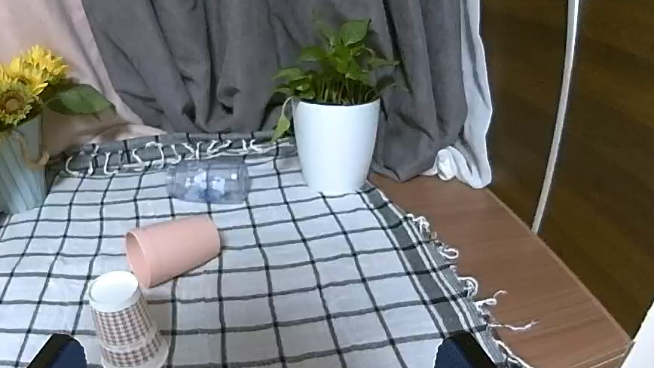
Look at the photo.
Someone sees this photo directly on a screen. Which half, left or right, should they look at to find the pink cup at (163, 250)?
left

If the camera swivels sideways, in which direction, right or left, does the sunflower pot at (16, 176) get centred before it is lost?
left

